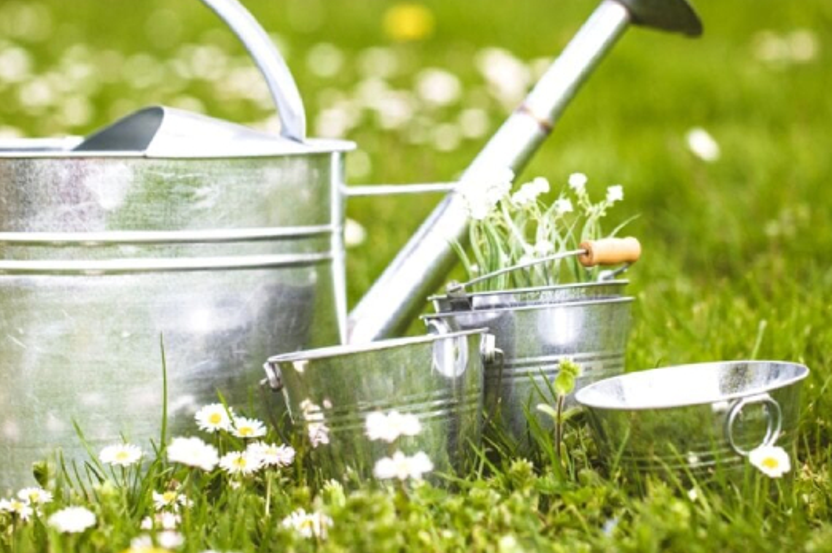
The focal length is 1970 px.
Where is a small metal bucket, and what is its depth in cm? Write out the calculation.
Pixel: (695, 413)
Endpoints: (592, 426), (799, 401)
Size in the image = sqrt((799 - 592)**2 + (426 - 401)**2) = 209 px
True size ~ 9.6 cm
Depth = focal length * true size / size in the image = 1970 * 9.6 / 209 = 90.5 cm
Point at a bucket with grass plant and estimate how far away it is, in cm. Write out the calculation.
Pixel: (543, 293)
Endpoints: (517, 448), (571, 175)
Size in the image = sqrt((571 - 517)**2 + (448 - 175)**2) = 278 px
True size ~ 14.0 cm
Depth = focal length * true size / size in the image = 1970 * 14.0 / 278 = 99.2 cm
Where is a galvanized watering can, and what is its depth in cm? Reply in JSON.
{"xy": [147, 245], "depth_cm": 99.1}
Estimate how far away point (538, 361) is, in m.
0.97
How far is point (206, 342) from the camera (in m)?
1.00
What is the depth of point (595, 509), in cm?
91.2
